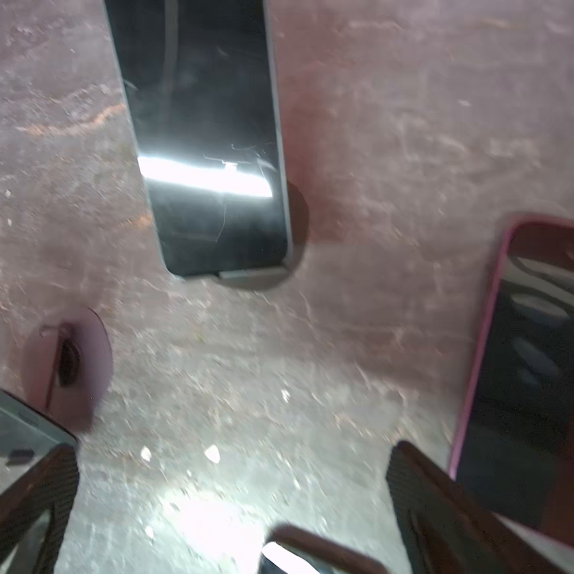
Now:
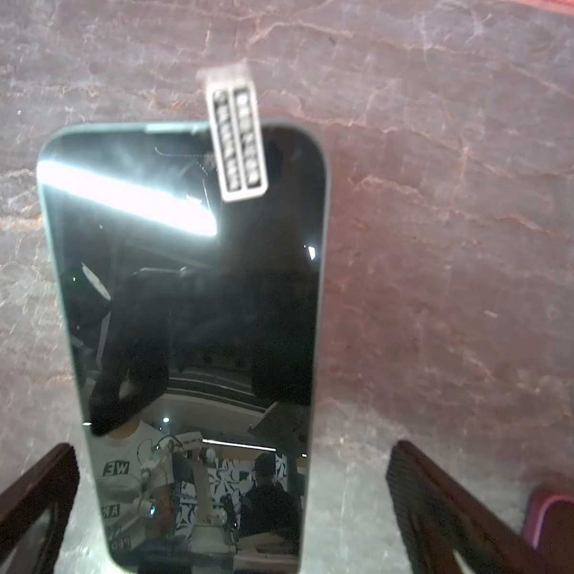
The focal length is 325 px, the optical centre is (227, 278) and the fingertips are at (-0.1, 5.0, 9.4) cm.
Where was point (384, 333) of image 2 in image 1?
[371, 139]
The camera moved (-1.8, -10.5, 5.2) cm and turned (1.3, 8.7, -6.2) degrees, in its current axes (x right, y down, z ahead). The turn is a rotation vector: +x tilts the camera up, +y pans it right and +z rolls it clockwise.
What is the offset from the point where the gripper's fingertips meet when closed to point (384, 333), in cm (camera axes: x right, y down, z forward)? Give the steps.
Match in image 1: (371, 139)
Lens distortion: small, but non-square pixels can throw off triangulation
Depth ≈ 18.6 cm
Right of the camera ≈ 9.0 cm
Down from the camera ≈ 2.9 cm
Offset = (right, down, depth) − fingertips = (9.0, 2.9, 18.6) − (-0.1, 5.0, 9.4) = (9.1, -2.1, 9.2) cm
Between the fingers? no
